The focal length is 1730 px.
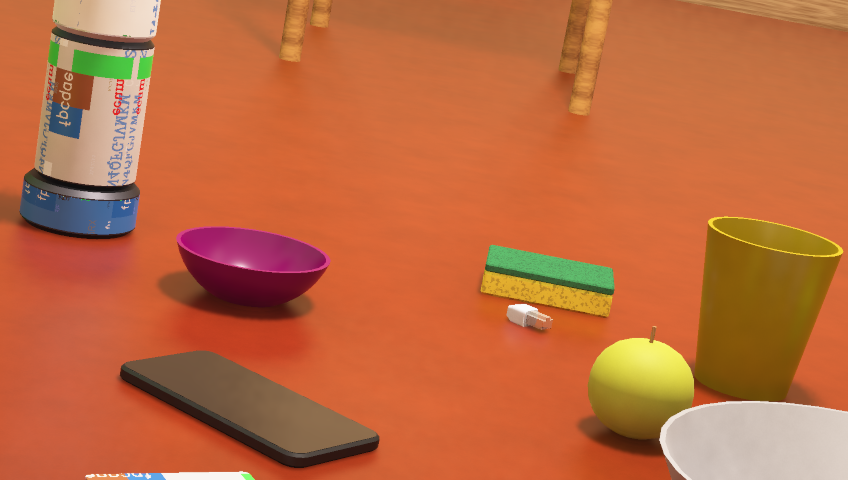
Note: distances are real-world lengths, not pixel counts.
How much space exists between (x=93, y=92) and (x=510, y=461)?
0.45m

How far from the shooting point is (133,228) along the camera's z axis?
1285 mm

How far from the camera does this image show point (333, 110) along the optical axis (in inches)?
76.28

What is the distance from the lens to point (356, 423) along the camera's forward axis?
96.2cm

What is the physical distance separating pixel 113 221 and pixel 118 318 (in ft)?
0.59

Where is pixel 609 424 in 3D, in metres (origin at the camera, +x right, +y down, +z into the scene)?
(0.111, 0.110, 1.034)

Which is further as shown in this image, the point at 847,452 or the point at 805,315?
the point at 805,315

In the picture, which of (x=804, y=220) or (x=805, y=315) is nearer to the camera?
(x=805, y=315)

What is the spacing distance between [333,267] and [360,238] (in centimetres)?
10.4

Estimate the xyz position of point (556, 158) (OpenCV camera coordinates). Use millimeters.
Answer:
(145, -89, 1898)

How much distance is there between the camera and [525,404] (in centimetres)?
107.1

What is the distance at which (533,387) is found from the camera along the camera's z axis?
1107 mm

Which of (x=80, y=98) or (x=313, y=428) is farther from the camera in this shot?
(x=80, y=98)

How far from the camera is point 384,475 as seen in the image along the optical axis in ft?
3.01

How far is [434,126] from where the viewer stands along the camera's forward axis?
1954 mm

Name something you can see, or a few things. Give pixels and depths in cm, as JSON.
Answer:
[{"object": "phone", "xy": [250, 408], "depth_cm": 95.5}, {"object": "cup", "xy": [759, 304], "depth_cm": 114.0}]

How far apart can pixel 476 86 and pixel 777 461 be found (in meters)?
1.35

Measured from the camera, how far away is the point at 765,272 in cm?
113.2
